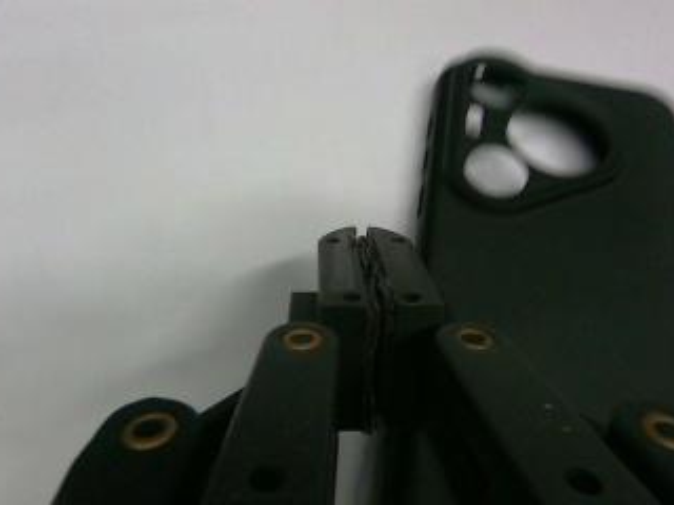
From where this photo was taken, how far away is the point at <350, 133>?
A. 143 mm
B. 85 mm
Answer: A.
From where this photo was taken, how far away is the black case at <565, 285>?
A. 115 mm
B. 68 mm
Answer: A.
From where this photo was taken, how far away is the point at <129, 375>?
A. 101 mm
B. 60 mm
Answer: A.
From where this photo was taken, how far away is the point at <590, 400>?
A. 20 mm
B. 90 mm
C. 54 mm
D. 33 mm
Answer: B.
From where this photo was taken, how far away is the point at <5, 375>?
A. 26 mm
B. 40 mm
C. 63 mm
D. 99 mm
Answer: D.
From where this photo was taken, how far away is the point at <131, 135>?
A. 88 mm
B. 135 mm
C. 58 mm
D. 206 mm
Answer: B.
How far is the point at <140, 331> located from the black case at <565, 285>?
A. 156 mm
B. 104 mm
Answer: B.
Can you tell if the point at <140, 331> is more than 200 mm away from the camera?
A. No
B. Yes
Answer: A.
